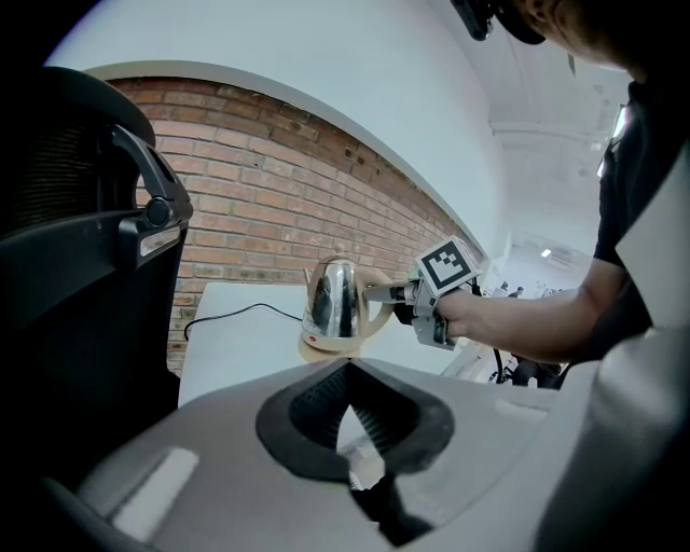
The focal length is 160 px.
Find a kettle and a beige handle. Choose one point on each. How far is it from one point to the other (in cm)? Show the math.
Kettle: at (336, 322), depth ~ 30.8 cm
Beige handle: at (368, 276), depth ~ 31.9 cm
Offset in the image plane ~ 11.0 cm
Depth offset = 31.9 - 30.8 = 1.1 cm
Straight-line distance = sqrt(offset in the image plane**2 + depth offset**2) = sqrt(11.0**2 + 1.1**2) = 11.1 cm
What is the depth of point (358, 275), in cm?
31.8
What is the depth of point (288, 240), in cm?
63.6
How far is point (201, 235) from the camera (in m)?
0.44
